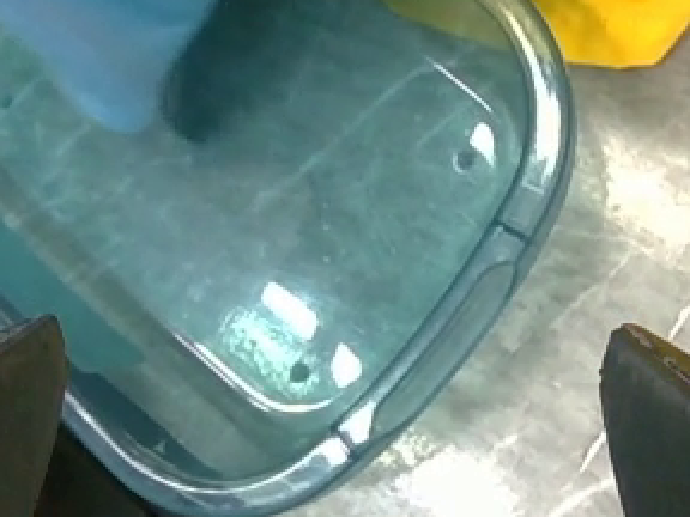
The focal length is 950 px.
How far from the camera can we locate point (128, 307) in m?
0.48

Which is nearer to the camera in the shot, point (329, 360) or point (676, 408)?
point (676, 408)

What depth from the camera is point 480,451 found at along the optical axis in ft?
1.37

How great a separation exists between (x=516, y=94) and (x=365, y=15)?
0.286ft

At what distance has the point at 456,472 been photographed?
0.42 m

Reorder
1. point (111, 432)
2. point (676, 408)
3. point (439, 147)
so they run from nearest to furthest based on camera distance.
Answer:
point (676, 408) → point (111, 432) → point (439, 147)

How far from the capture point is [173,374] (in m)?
0.47

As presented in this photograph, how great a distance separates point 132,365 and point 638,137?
257 millimetres

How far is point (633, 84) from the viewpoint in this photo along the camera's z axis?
1.352 ft

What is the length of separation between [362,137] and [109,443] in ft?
0.60

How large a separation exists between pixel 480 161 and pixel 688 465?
331mm

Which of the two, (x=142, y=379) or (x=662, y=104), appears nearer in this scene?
(x=662, y=104)

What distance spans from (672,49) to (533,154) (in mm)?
116

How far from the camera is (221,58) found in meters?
0.49

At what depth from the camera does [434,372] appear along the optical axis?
35.4 cm

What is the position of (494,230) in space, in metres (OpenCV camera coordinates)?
(0.054, -0.010, 0.341)

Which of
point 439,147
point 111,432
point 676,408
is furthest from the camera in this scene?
point 439,147

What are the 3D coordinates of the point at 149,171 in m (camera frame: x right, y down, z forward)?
(-0.102, -0.046, 0.492)

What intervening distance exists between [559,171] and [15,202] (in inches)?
12.44

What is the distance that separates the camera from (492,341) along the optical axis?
1.381 ft

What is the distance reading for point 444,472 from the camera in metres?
0.42

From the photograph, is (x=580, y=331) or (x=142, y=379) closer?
(x=580, y=331)

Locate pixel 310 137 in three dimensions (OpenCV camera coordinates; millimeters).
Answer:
(-17, -60, 462)
